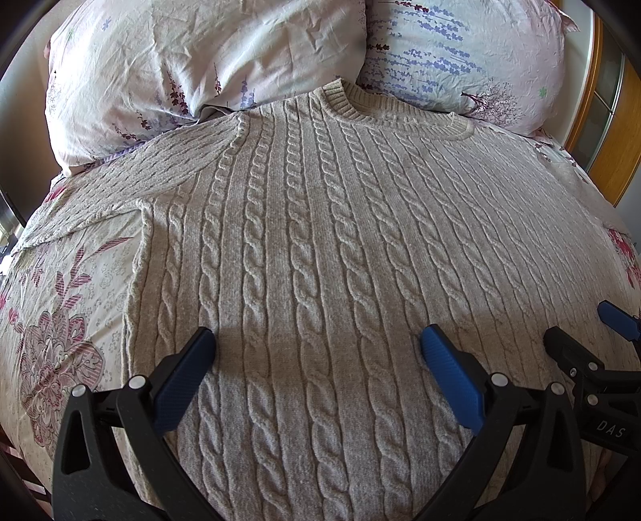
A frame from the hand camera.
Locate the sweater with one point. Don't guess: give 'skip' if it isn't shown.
[321, 249]
